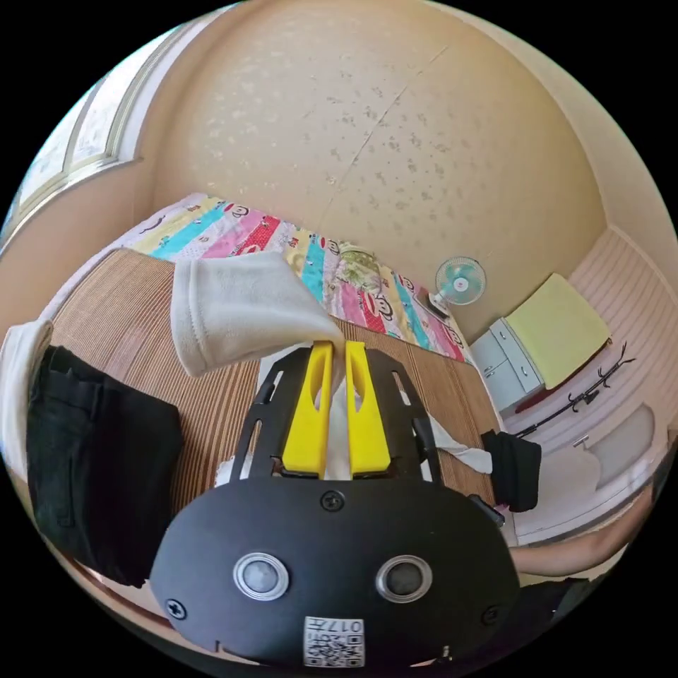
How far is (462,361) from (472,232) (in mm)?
1023

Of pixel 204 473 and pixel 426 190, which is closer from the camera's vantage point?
pixel 204 473

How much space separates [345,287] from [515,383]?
193.5 centimetres

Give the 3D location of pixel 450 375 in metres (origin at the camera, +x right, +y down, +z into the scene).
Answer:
(0.594, 0.158, 0.991)

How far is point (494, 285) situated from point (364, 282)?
147.7 centimetres

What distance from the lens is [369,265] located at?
1179 millimetres

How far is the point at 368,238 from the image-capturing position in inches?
50.28

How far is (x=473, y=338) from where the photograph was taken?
215.7cm

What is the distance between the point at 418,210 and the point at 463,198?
37.0 centimetres

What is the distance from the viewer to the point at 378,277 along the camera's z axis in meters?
1.181

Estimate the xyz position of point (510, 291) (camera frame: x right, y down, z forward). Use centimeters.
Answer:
(179.3, -58.6, 162.0)

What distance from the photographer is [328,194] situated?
103.3 centimetres

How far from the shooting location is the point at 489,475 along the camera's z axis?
68.6 cm

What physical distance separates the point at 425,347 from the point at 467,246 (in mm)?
1029

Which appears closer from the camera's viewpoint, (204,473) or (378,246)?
(204,473)

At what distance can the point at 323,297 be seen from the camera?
846mm

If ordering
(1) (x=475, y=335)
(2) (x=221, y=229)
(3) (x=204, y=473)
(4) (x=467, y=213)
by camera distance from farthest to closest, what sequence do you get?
(1) (x=475, y=335) → (4) (x=467, y=213) → (2) (x=221, y=229) → (3) (x=204, y=473)

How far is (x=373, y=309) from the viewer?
1.010 m

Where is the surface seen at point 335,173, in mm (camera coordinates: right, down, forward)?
(-41, -1040, 931)

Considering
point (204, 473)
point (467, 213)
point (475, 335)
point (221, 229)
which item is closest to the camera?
point (204, 473)

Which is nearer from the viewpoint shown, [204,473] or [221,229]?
[204,473]

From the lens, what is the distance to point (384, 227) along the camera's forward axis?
122.2cm

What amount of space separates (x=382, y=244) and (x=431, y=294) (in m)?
0.593
